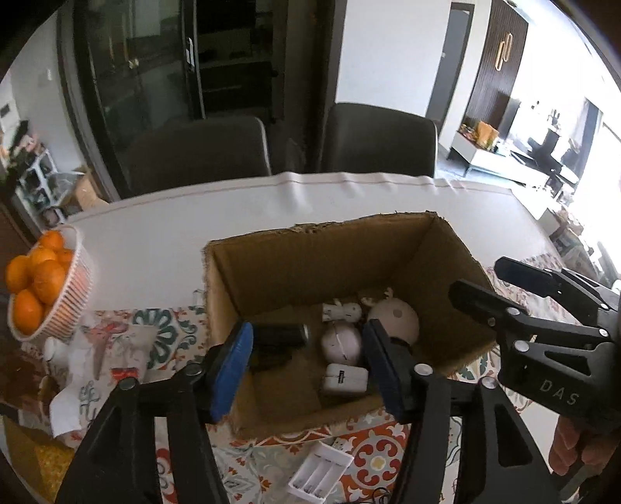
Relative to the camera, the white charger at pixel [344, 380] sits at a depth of 21.7 cm.
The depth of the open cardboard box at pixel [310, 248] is 21.4 cm.
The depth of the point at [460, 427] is 21.6 cm.
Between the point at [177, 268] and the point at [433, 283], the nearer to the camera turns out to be the point at [433, 283].
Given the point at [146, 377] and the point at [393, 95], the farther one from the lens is the point at [393, 95].
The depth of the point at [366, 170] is 67.6 cm.
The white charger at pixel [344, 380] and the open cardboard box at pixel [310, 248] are 13.5 cm apart.
